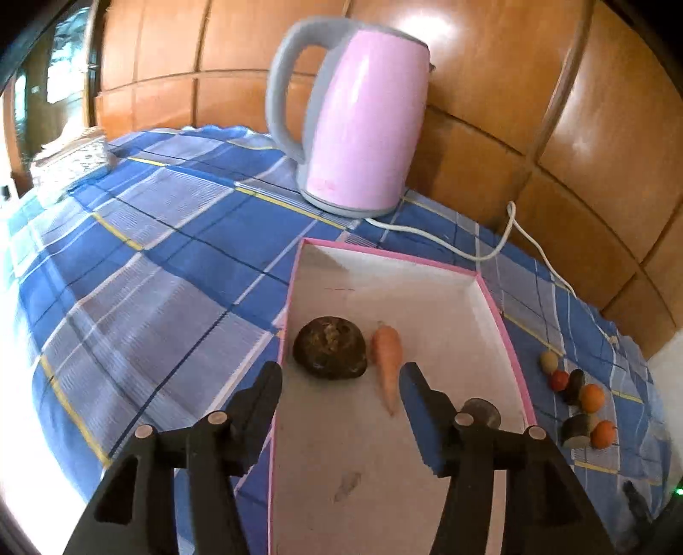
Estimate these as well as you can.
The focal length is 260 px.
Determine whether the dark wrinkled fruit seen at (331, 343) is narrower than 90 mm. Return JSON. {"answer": true}
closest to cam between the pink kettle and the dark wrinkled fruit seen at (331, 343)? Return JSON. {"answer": "dark wrinkled fruit"}
